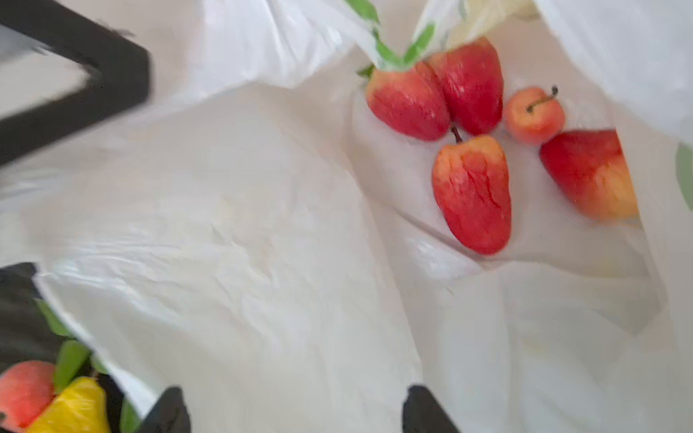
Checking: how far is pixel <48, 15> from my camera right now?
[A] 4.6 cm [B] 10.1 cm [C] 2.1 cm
B
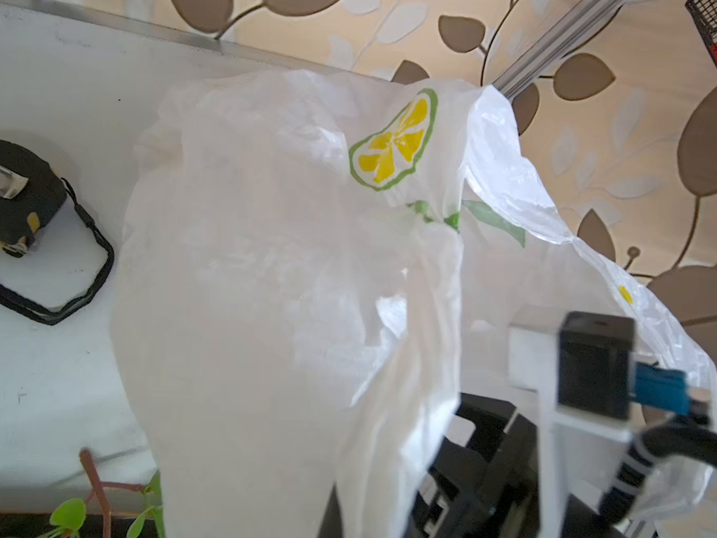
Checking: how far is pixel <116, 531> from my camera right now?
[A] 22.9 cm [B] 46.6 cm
A
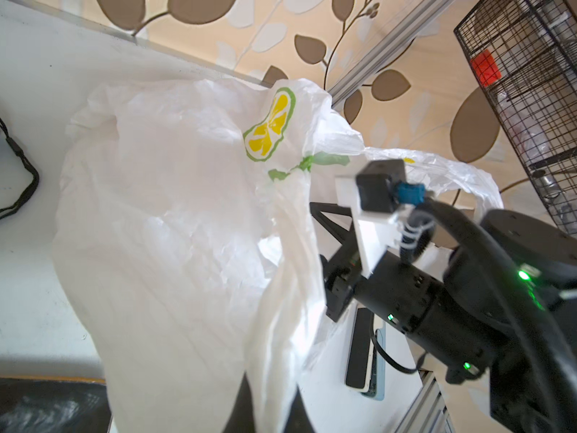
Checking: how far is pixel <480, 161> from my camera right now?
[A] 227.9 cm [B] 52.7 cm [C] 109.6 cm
B
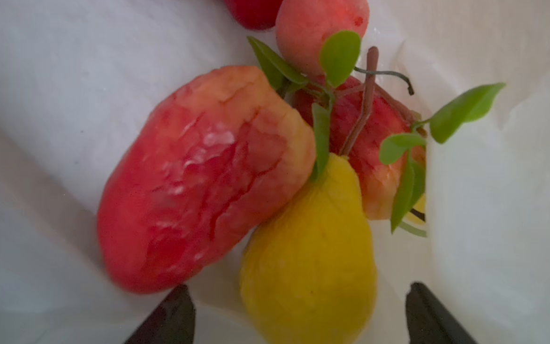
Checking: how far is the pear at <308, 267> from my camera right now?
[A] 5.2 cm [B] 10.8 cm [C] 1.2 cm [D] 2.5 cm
B
